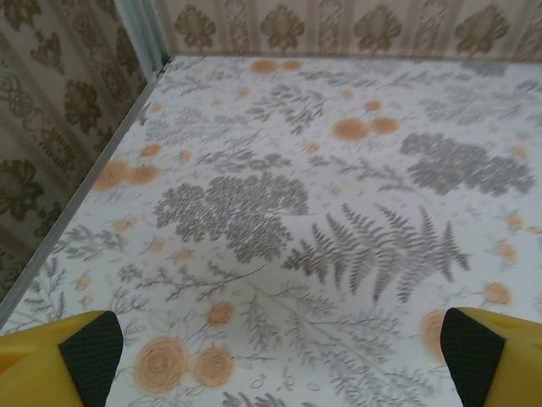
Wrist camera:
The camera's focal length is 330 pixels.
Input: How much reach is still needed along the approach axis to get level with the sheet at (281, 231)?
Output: About 19.9 cm.
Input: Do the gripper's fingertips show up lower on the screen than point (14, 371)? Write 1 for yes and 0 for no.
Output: 0.
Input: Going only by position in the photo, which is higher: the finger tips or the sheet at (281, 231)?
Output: The sheet at (281, 231).
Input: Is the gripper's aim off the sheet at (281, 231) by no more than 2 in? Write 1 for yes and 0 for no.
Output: 0
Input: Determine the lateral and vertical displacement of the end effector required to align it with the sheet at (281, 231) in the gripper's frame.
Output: 0.5 cm to the right and 8.7 cm down.
